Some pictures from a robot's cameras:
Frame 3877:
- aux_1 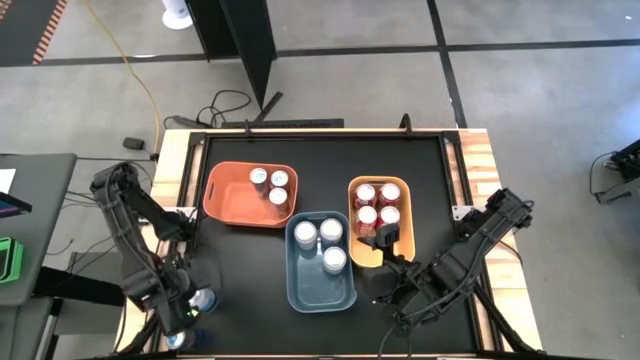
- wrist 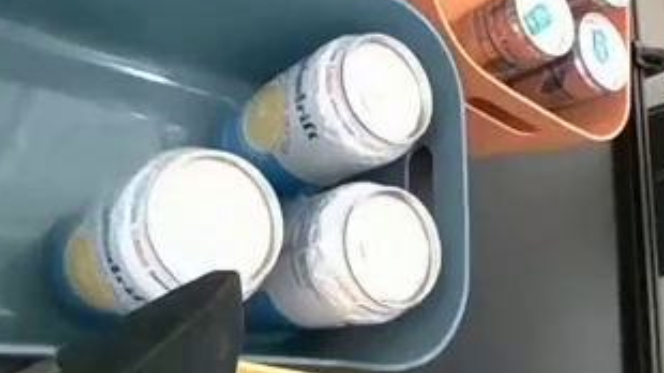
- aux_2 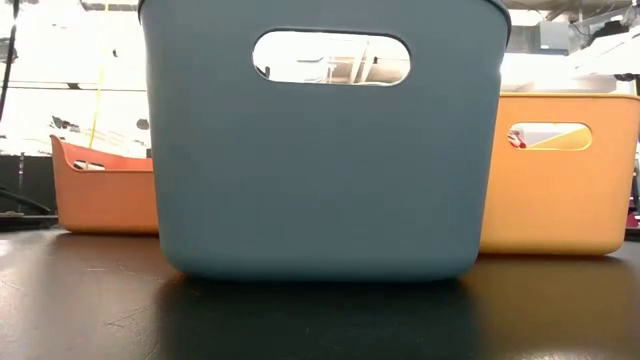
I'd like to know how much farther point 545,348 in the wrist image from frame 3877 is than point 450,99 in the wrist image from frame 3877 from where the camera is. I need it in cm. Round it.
By about 17 cm.

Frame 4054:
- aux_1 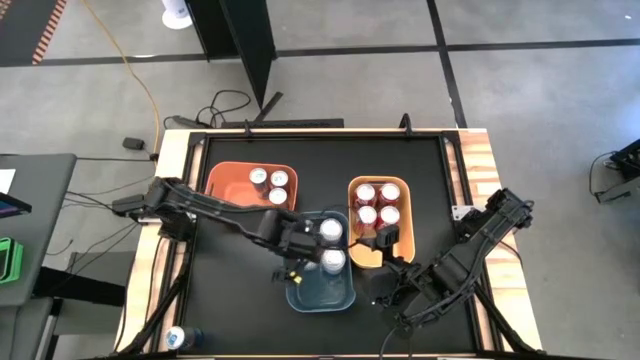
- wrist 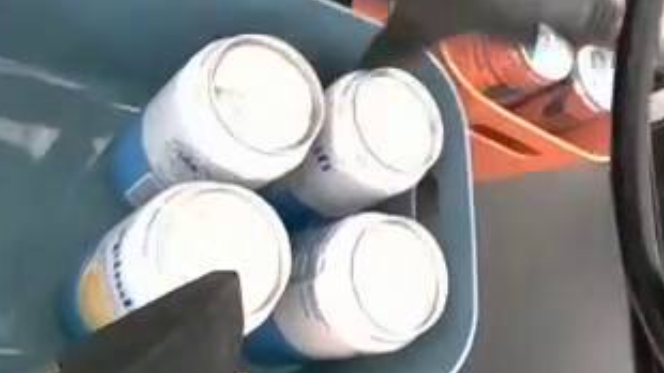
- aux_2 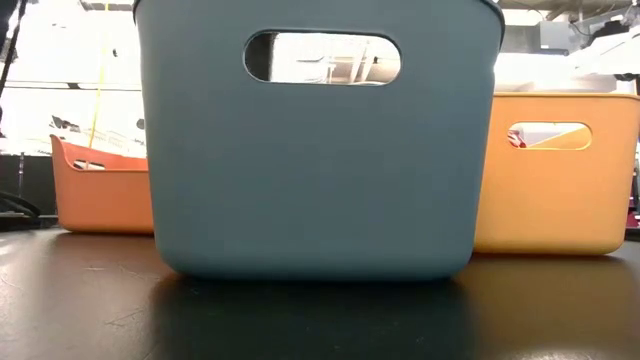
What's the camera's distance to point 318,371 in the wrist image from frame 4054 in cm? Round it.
That's 36 cm.

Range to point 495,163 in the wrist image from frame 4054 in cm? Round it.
Maybe 47 cm.

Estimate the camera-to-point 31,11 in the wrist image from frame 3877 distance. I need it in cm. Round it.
Somewhere near 35 cm.

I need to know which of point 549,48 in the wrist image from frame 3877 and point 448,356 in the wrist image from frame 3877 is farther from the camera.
Point 448,356 in the wrist image from frame 3877.

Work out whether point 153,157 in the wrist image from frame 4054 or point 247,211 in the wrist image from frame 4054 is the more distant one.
Point 153,157 in the wrist image from frame 4054 is the farther one.

